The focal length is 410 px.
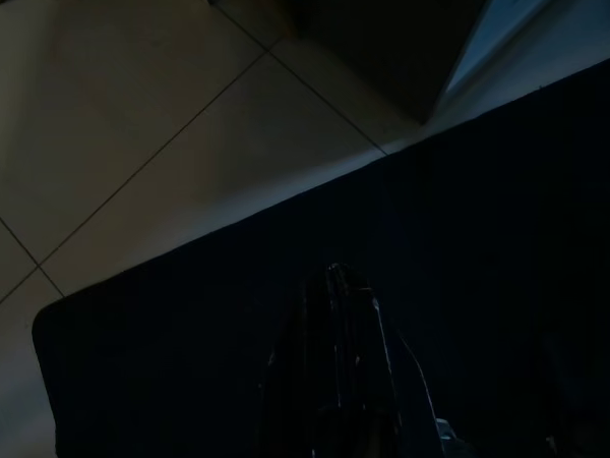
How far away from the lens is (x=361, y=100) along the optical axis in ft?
2.54

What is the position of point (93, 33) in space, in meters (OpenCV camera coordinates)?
(-0.446, -0.413, 0.852)

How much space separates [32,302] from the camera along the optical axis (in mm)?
771

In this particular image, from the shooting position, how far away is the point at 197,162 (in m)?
0.79

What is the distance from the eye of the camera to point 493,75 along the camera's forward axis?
2.453ft

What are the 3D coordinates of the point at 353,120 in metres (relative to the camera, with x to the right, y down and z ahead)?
(0.093, -0.204, 0.770)

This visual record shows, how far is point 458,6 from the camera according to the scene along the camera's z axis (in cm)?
44.6

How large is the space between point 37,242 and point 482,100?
0.90m

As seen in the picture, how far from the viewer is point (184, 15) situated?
2.750 ft

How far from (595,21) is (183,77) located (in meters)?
0.80

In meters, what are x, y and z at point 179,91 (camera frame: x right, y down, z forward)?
(-0.251, -0.277, 0.816)

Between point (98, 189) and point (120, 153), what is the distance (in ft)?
0.28

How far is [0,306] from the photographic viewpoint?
2.542 ft

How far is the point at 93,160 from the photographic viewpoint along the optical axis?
2.669 feet

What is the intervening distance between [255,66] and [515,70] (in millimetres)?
492

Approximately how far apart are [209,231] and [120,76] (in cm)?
38.2

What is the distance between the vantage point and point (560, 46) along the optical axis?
75.3 centimetres

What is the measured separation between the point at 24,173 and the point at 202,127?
0.38 meters
